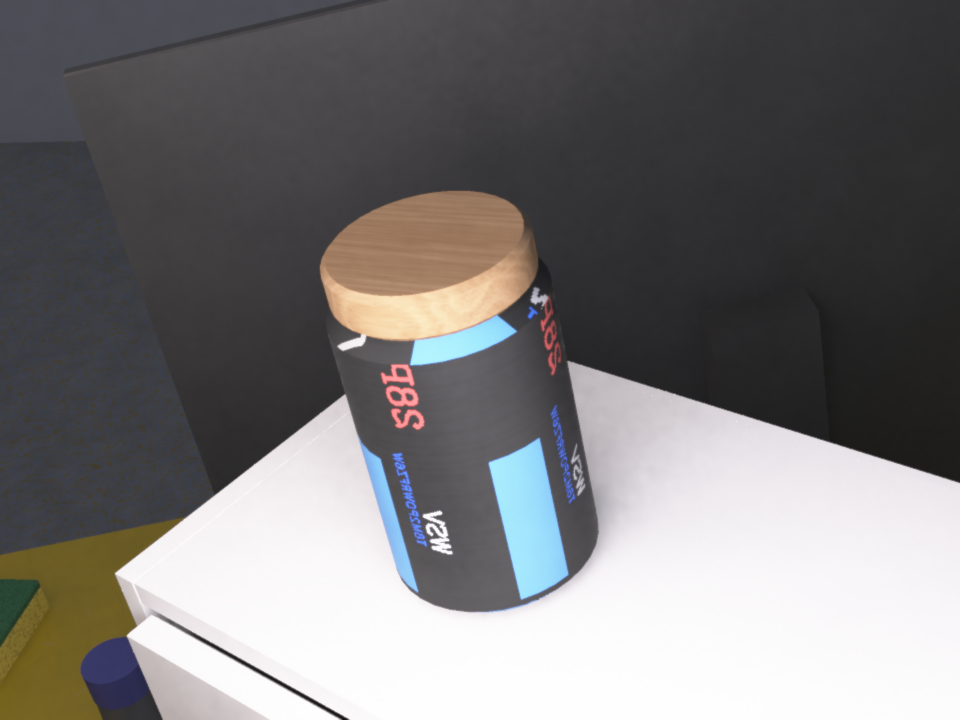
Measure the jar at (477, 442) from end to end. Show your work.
Physical size ≈ 13.1 cm
Endpoints: (408, 198), (524, 604)
Apparent size = √((524 − 408)² + (604 − 198)²) = 422 px
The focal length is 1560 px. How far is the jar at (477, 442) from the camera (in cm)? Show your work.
Distance = focal length × physical size ÷ apparent size = 1560 × 13.1 ÷ 422 = 48.4 cm
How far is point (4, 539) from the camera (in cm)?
269.4
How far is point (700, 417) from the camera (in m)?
0.56
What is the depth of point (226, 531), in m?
0.56
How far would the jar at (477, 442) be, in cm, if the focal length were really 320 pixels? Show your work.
Distance = focal length × physical size ÷ apparent size = 320 × 13.1 ÷ 422 = 9.9 cm
